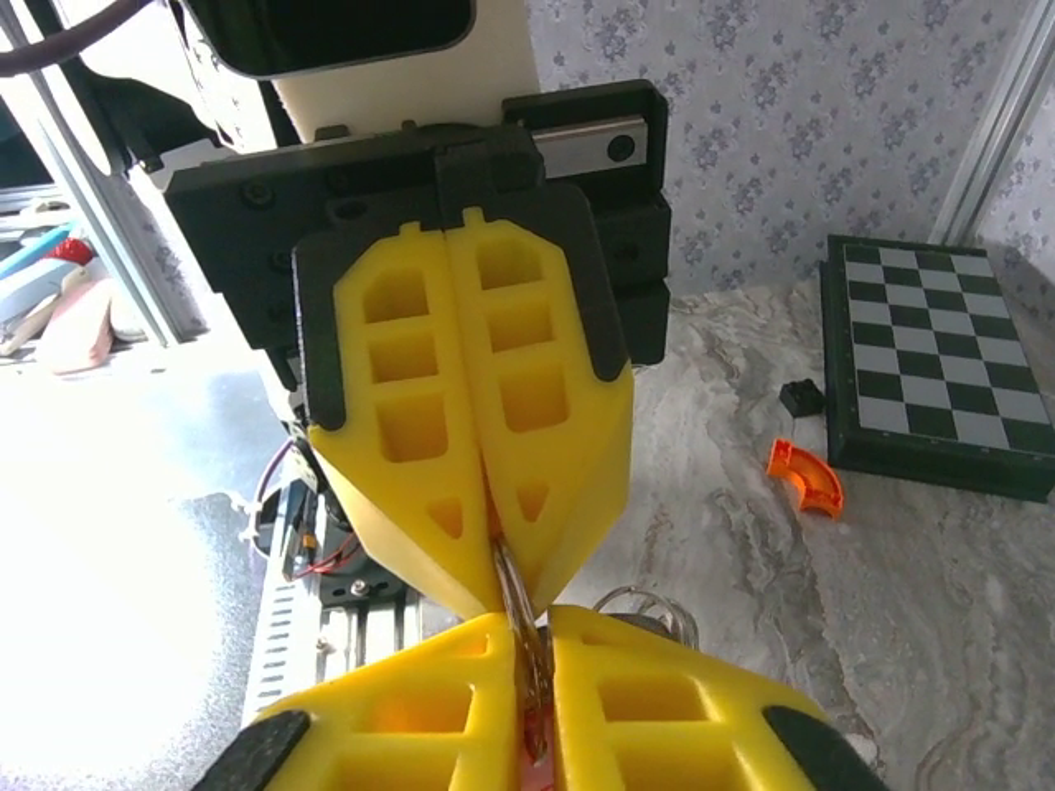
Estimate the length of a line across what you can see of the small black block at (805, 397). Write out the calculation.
Real span ≈ 3.9 cm
Edges: (782, 402), (821, 395)
Span in pixels = √((821 − 782)² + (402 − 395)²) = 40 px
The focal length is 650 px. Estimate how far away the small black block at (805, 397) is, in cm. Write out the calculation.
Distance from the camera = focal length × real span ÷ span in pixels = 650 × 3.9 ÷ 40 = 63.4 cm
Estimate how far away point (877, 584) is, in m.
0.510
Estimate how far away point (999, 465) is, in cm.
54.4
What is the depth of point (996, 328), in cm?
66.4
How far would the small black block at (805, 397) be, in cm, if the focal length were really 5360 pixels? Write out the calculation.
Distance from the camera = focal length × real span ÷ span in pixels = 5360 × 3.9 ÷ 40 = 522.6 cm
